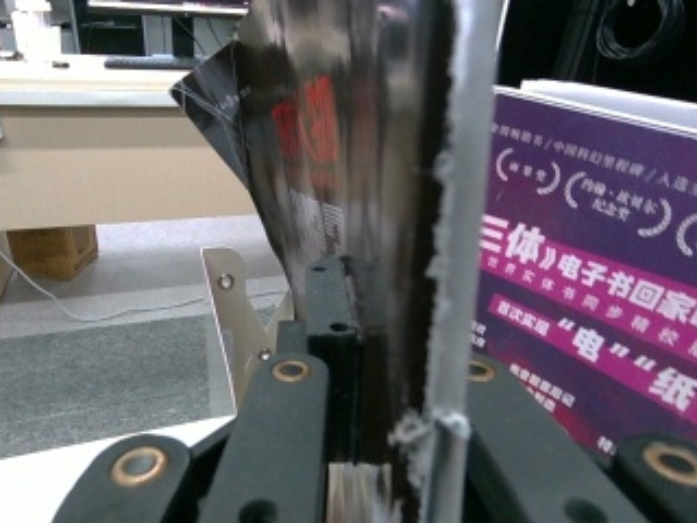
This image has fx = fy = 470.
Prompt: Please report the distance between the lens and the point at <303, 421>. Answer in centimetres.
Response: Roughly 6.4 centimetres

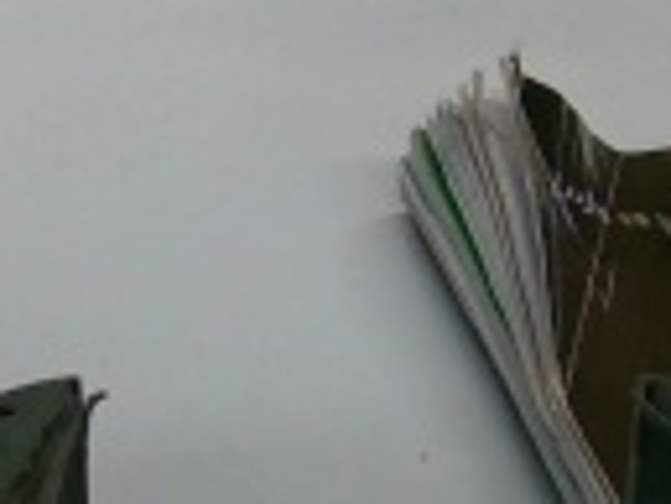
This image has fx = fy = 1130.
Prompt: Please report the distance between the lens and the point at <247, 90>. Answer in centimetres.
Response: Roughly 22.8 centimetres

